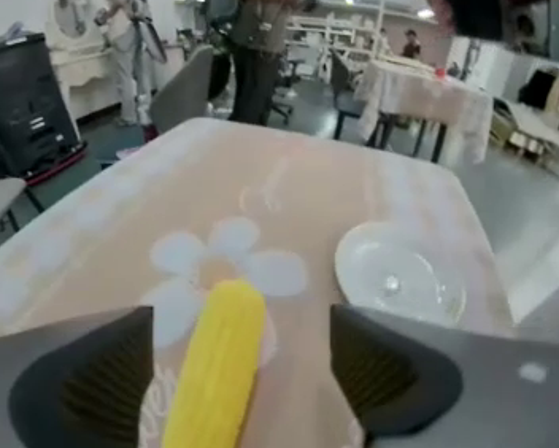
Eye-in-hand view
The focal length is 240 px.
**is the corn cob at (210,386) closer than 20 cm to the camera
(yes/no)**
Yes.

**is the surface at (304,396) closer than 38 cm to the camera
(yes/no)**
Yes.

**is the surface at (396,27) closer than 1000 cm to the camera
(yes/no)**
Yes.

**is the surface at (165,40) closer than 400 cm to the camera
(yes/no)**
Yes.

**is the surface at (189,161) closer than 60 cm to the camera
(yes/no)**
Yes.

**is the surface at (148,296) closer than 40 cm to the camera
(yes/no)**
Yes.

